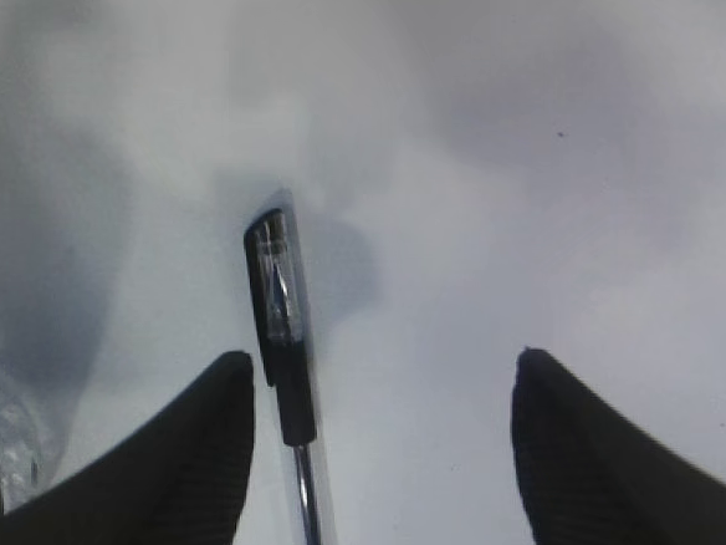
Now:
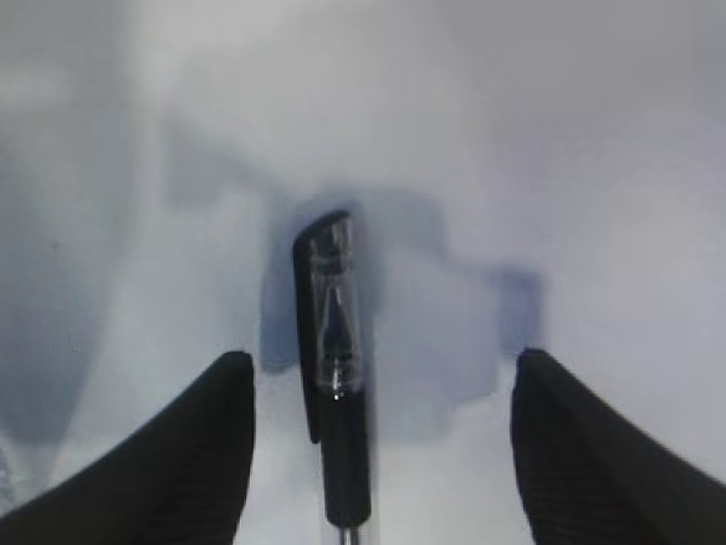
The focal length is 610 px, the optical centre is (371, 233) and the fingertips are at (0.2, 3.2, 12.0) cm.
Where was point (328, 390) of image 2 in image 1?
[277, 339]
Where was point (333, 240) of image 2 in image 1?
[271, 229]
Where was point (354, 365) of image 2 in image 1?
[294, 321]
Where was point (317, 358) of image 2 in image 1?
[267, 318]
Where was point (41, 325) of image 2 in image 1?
[59, 312]
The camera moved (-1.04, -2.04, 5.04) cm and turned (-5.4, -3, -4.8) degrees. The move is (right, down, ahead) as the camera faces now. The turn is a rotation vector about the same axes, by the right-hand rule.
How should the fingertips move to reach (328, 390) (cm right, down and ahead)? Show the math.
Same point in image 1: (277, 339)
Lens distortion: small
Without the rotation = (277, 339) rotated by (5.4, 3, 4.8) degrees = (304, 273)
Parallax in y = 273 - 390 = -117 px
Pixels from centre = 273 - 233 = 40 px
Depth = (focal length * move down - pixels from centre * move ahead) / parallax = (610 * (-2.04) - 40 * 5.04) / (-117) = (-1244.4 - 201.6) / (-117) = -1446 / (-117) = 12.4 cm
Right of the camera = (x - centre x) * depth / focal length = (328 - 371) * 12.4 / 610 = -0.9 cm
Down from the camera = (y - centre y) * depth / focal length = (390 - 233) * 12.4 / 610 = 3.2 cm
Offset = (right, down, depth) - fingertips = (-0.9, 3.2, 12.4) - (0.2, 3.2, 12.0) = (-1.1, 0.0, 0.4) cm
Between the fingers? yes
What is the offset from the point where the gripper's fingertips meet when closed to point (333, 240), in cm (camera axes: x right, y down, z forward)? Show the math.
Same point in image 1: (271, 229)
Lens distortion: small
Without the rotation = (271, 229) rotated by (5.4, 3, 4.8) degrees = (306, 165)
Parallax in y = 165 - 240 = -75 px
Pixels from centre = 165 - 233 = -68 px
Depth = (focal length * move down - pixels from centre * move ahead) / parallax = (610 * (-2.04) - (-68) * 5.04) / (-75) = (-1244.4 - (-342.72)) / (-75) = -901.68 / (-75) = 12.0 cm
Right of the camera = (x - centre x) * depth / focal length = (333 - 371) * 12.0 / 610 = -0.7 cm
Down from the camera = (y - centre y) * depth / focal length = (240 - 233) * 12.0 / 610 = 0.1 cm
Offset = (right, down, depth) - fingertips = (-0.7, 0.1, 12.0) - (0.2, 3.2, 12.0) = (-0.9, -3.1, 0.0) cm
Between the fingers? no
